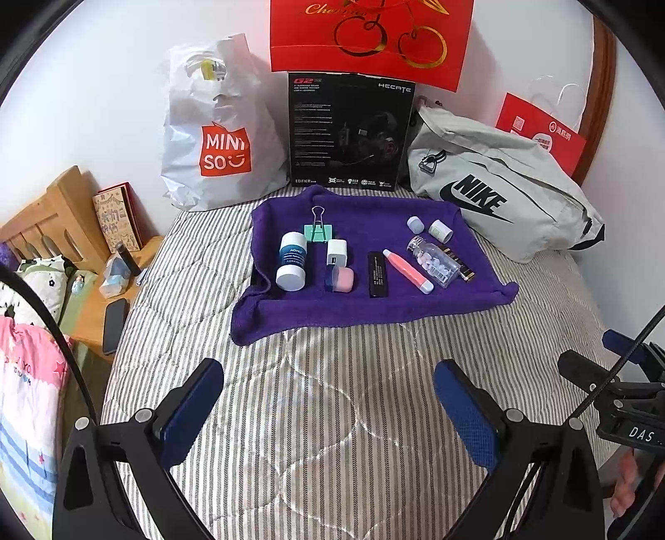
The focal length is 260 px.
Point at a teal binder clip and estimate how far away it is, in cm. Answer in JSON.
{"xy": [317, 231], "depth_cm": 37.2}
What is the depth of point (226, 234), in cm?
39.5
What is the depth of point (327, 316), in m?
0.286
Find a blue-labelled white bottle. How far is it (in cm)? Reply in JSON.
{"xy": [289, 278], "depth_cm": 30.2}
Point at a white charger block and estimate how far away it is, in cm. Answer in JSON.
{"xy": [336, 246], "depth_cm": 33.7}
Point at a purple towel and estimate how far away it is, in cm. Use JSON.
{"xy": [373, 224], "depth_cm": 40.9}
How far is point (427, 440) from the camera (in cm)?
21.7
